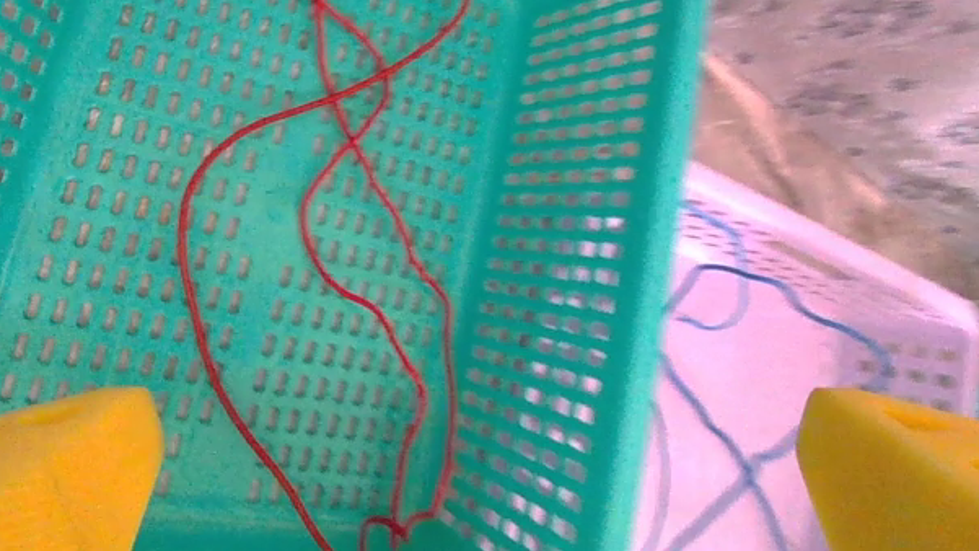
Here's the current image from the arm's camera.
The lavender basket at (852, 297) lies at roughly 386 mm from the camera.
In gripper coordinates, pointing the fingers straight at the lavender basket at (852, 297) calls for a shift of 229 mm to the right and 157 mm down.
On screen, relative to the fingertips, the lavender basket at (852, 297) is higher.
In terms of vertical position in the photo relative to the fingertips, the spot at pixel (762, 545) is further down.
